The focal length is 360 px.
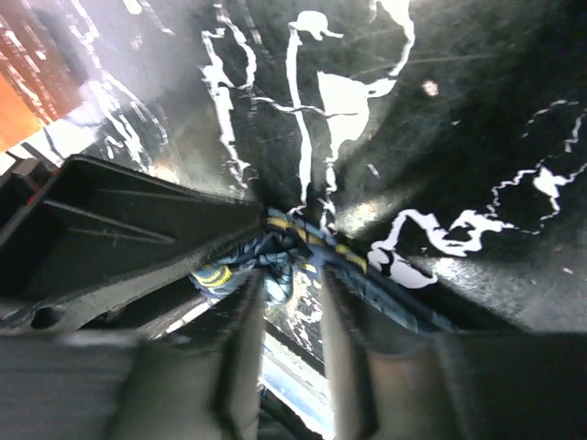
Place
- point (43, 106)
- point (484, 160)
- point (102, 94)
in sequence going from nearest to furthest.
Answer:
1. point (484, 160)
2. point (102, 94)
3. point (43, 106)

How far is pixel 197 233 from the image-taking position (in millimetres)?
136

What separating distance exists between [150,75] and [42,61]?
0.130 metres

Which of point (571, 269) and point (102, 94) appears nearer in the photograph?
point (571, 269)

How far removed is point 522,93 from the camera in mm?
59

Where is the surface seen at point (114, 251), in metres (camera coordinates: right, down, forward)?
(-0.067, 0.010, 0.131)

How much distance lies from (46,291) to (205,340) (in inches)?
3.21

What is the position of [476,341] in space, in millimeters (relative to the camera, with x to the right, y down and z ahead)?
(17, 11, 34)

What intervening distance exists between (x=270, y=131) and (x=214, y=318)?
0.059m

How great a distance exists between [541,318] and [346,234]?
61 mm

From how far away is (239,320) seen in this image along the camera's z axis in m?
0.094

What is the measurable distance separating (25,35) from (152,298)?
17.1 centimetres

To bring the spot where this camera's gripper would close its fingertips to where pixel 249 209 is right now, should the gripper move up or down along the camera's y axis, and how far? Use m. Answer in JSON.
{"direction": "up", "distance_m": 0.025}

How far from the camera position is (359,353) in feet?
0.245

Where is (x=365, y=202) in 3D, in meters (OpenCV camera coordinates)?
(0.020, -0.006, 0.107)

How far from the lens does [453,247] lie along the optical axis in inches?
3.76

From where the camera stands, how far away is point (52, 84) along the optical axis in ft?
0.762

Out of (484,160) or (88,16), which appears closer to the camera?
(484,160)

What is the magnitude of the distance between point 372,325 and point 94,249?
0.105 metres

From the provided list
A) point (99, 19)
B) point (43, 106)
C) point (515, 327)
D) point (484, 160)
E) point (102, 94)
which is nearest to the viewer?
point (484, 160)

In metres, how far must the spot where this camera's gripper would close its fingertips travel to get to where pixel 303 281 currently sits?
0.042

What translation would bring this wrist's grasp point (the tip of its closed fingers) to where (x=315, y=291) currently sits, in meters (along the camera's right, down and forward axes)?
(0.011, 0.016, 0.040)

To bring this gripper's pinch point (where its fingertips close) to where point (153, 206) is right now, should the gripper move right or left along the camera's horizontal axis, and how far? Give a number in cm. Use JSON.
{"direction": "left", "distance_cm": 5.6}

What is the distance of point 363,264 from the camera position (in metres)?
0.134

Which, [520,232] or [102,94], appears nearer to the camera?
[520,232]

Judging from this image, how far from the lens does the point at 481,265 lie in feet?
0.307

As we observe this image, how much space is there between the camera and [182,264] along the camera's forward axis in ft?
0.429
